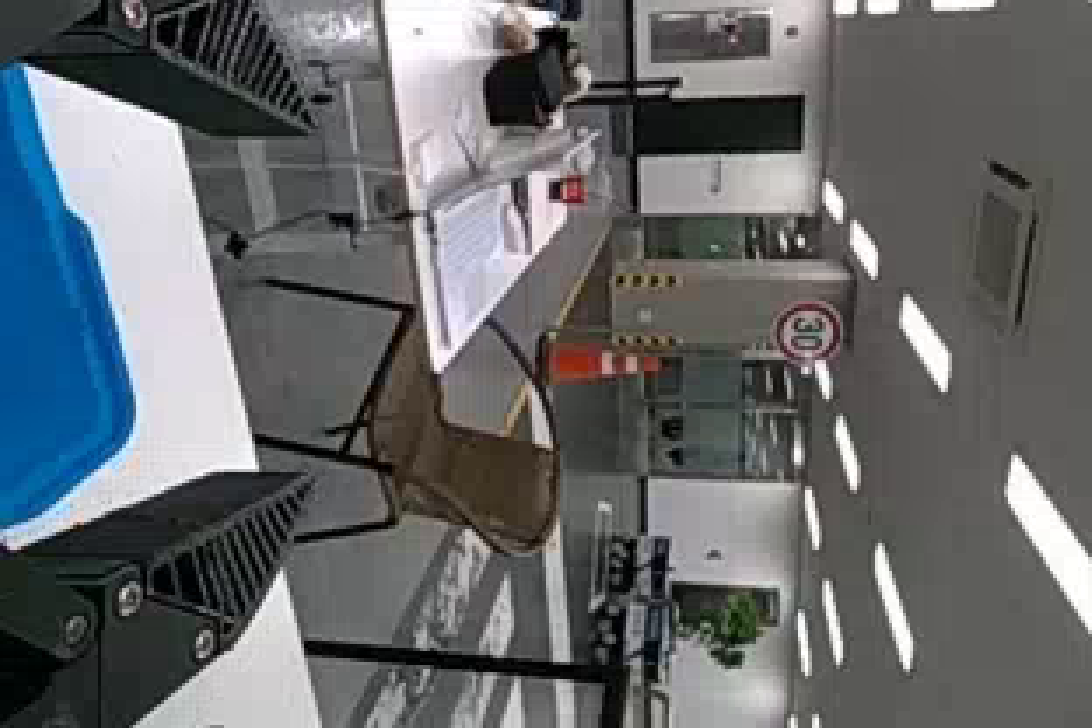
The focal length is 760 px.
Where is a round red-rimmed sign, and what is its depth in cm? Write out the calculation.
Position in the image: (810, 330)
Endpoints: (780, 352), (837, 312)
Size in the image = √((837 − 780)² + (352 − 312)²) = 70 px
Physical size ≈ 45.9 cm
Distance from the camera = focal length × physical size ÷ size in the image = 760 × 45.9 ÷ 70 = 498.3 cm
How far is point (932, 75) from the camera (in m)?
5.518
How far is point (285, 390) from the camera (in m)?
2.075
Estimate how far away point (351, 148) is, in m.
2.285
